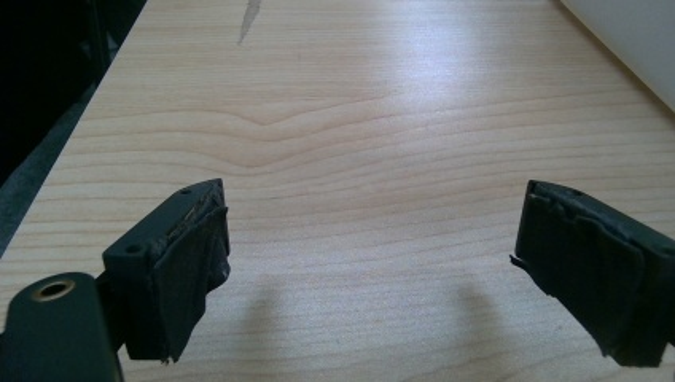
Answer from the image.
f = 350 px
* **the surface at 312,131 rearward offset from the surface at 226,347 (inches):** 2.1
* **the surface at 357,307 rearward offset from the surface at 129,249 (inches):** 2.0
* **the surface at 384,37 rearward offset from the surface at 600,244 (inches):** 5.2
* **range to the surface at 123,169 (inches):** 5.8
